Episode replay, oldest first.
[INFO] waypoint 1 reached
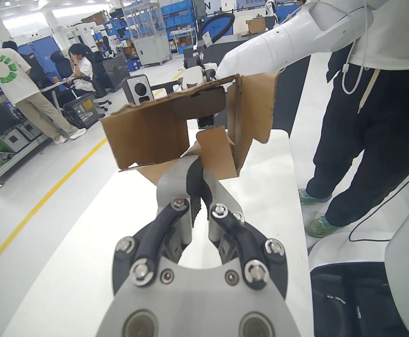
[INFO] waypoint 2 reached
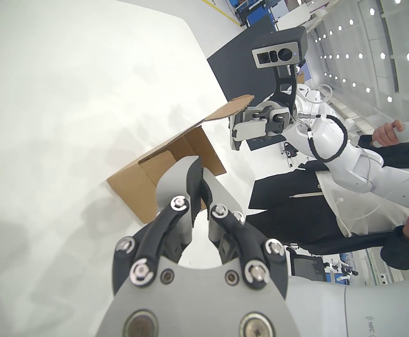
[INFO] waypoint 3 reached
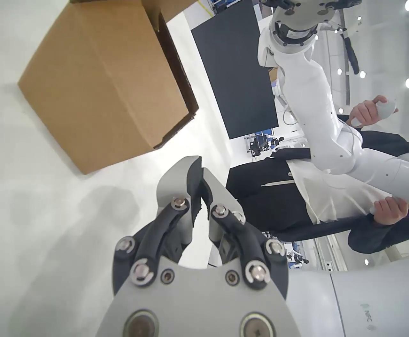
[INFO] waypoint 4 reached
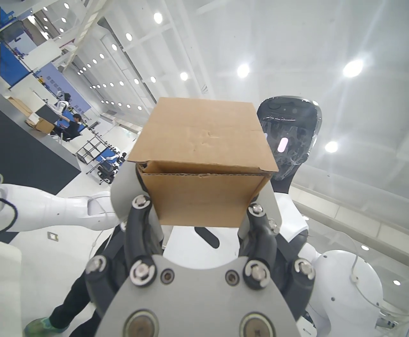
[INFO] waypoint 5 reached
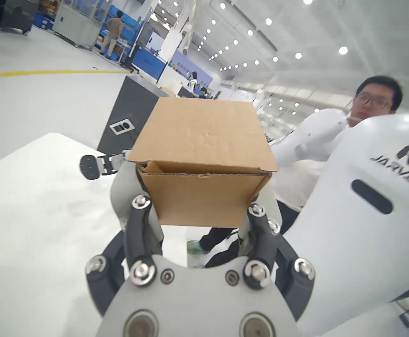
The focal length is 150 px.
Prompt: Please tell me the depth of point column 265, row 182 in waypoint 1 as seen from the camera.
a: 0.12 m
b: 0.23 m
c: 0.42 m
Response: c

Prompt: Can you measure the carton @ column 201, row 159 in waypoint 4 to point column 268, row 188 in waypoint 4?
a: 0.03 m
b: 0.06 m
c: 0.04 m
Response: b

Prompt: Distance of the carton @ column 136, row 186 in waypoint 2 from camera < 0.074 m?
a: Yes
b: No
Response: b

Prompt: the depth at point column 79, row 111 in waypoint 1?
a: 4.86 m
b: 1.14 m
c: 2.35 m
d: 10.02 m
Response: c

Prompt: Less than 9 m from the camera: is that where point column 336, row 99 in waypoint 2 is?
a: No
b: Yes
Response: b

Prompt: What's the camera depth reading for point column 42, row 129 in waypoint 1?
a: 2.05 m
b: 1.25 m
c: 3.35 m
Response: a

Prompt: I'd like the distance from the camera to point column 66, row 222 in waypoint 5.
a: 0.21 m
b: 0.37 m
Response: b

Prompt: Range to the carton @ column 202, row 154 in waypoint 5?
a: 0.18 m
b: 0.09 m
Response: b

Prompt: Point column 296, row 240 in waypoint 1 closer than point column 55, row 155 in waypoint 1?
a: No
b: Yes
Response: b

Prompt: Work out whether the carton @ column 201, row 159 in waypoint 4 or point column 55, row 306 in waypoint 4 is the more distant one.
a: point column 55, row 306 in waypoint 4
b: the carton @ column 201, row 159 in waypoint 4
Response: a

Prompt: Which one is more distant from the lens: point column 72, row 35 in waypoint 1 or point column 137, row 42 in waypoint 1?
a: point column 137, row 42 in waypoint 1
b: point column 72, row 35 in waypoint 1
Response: a

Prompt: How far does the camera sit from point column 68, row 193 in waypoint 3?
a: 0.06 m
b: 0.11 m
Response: b

